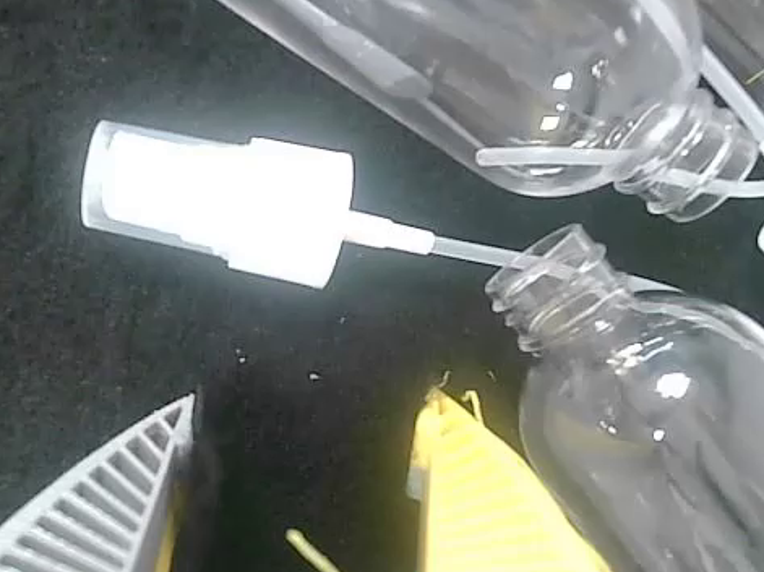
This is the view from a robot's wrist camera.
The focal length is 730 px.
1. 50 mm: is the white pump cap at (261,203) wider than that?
No
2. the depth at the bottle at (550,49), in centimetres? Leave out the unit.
12.8
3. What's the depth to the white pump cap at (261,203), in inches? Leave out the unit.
5.4
